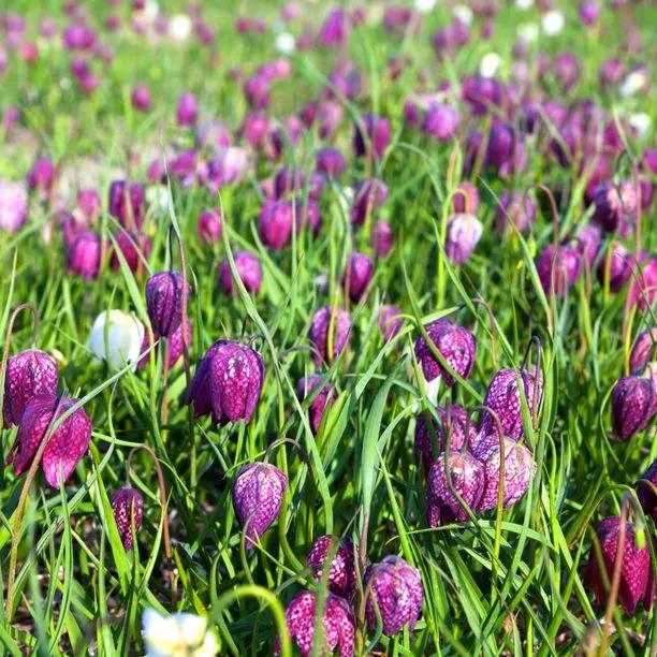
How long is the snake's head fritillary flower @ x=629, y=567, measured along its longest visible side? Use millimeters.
~44 millimeters
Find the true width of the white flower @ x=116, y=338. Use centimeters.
~3 centimeters
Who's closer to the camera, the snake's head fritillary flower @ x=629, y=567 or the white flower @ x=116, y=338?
the snake's head fritillary flower
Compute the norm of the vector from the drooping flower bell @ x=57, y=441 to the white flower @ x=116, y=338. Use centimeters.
~17 centimeters
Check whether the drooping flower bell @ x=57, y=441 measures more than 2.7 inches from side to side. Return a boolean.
false
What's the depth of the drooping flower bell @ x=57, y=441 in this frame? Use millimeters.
~713 millimeters
